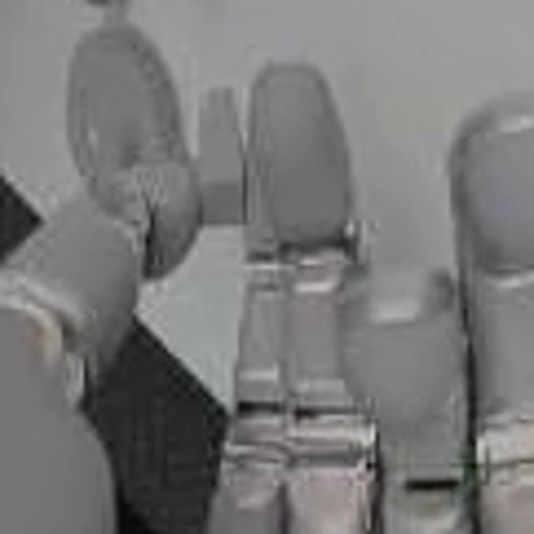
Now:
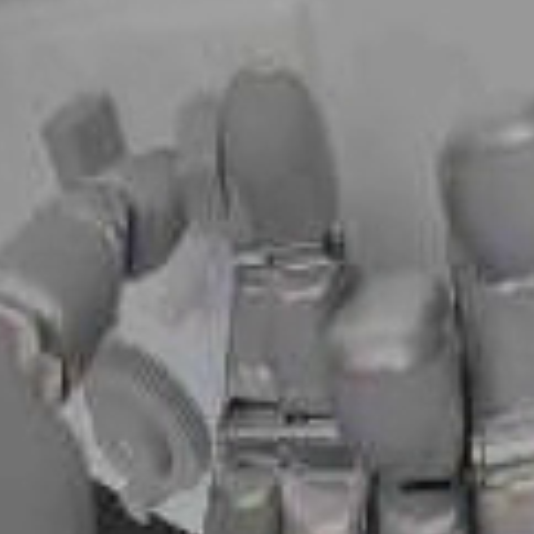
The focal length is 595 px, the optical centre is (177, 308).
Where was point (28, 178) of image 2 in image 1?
out of view
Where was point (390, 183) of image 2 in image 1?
out of view
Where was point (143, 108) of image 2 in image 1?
out of view
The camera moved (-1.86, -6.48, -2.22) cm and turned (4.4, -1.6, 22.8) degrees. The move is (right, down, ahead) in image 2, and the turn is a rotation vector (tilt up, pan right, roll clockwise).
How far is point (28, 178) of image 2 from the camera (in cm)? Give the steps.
In image 1: out of view, so can't triangulate
Depth ≈ 20.1 cm
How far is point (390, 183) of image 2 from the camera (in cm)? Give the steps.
In image 1: out of view, so can't triangulate
Depth ≈ 12.7 cm
